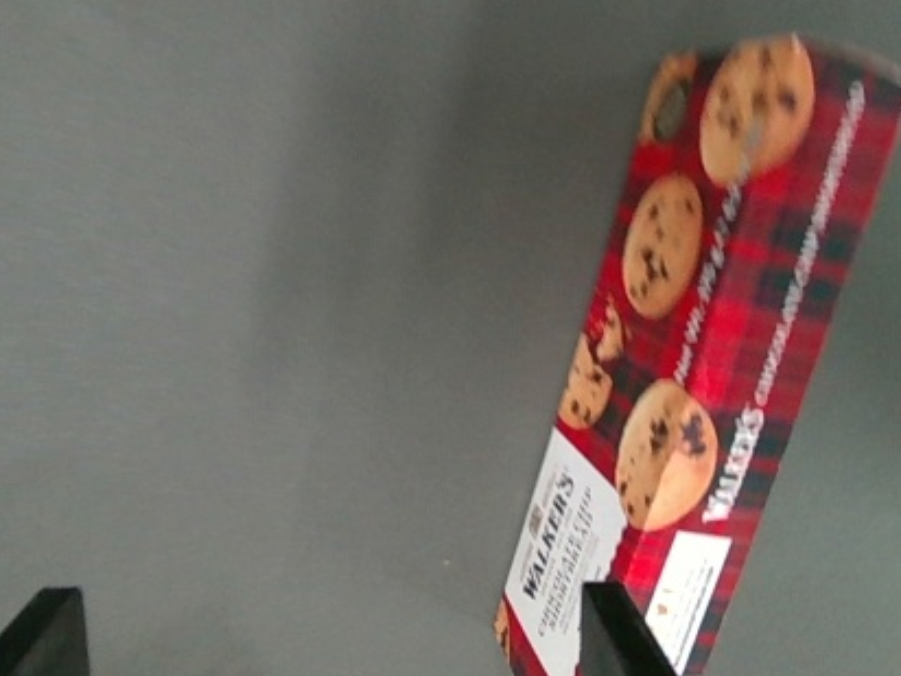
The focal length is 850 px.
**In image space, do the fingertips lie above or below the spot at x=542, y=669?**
above

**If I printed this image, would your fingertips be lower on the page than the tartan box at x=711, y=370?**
yes

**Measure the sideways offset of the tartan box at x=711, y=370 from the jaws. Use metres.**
0.104 m right

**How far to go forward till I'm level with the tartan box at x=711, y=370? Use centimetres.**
8.0 cm

